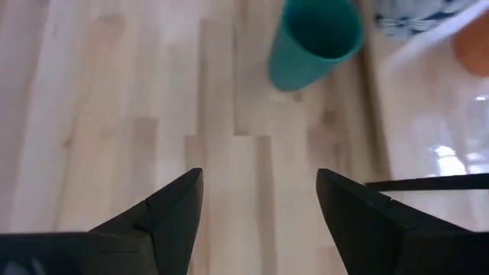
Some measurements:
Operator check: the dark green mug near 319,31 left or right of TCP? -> Right.
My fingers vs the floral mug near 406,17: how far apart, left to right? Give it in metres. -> 0.171 metres to the right.
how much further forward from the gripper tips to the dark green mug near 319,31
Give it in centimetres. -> 20.1 centimetres.
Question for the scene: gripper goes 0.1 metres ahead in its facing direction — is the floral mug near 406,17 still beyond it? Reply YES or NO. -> YES.
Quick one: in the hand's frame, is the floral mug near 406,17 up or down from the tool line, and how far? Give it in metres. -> 0.084 metres up.
